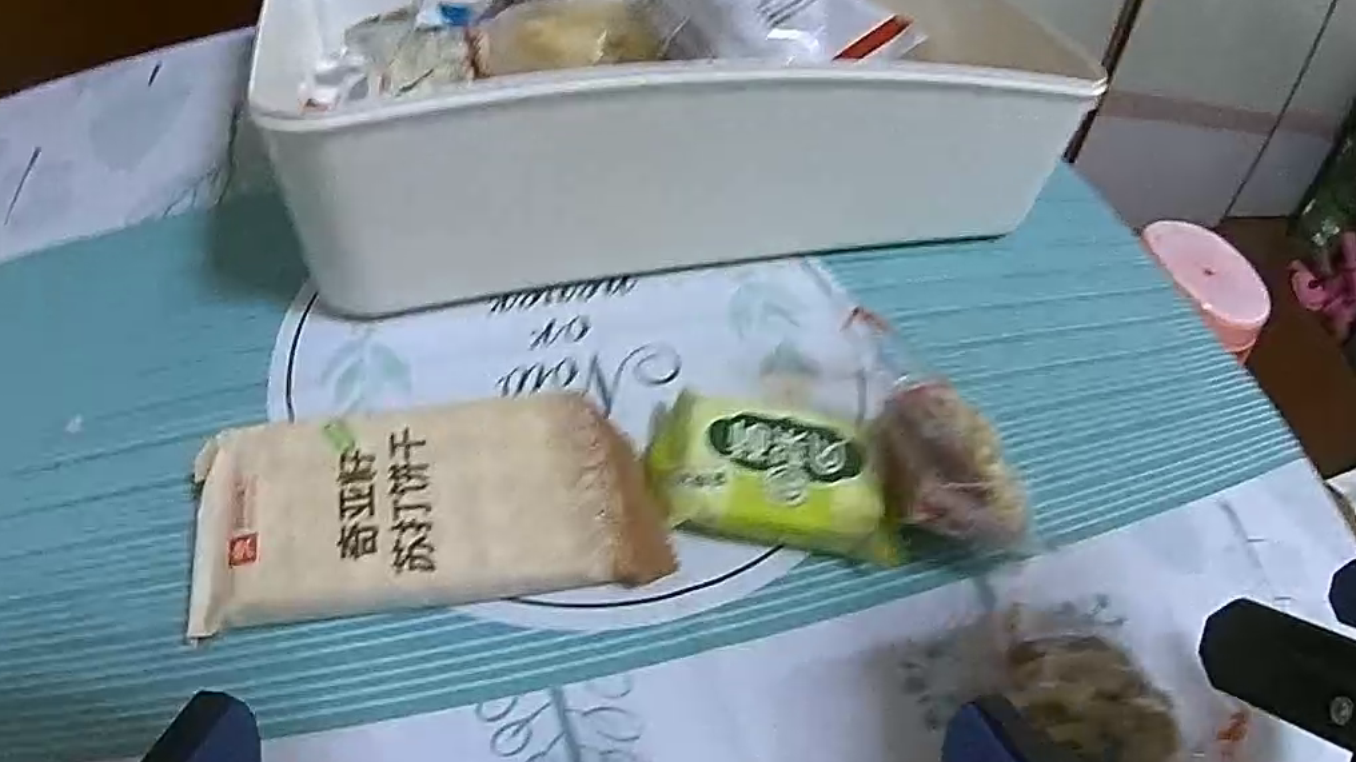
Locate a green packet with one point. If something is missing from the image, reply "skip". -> (772, 474)
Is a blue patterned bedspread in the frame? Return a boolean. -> false
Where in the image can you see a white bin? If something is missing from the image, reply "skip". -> (665, 187)
